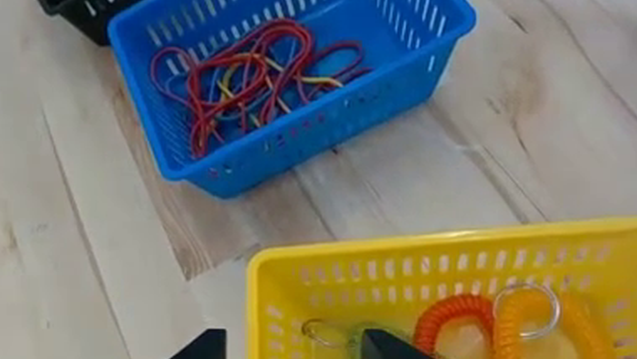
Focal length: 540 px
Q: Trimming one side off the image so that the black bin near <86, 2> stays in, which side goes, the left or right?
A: Right.
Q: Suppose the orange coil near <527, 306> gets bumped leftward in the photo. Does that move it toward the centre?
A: Yes.
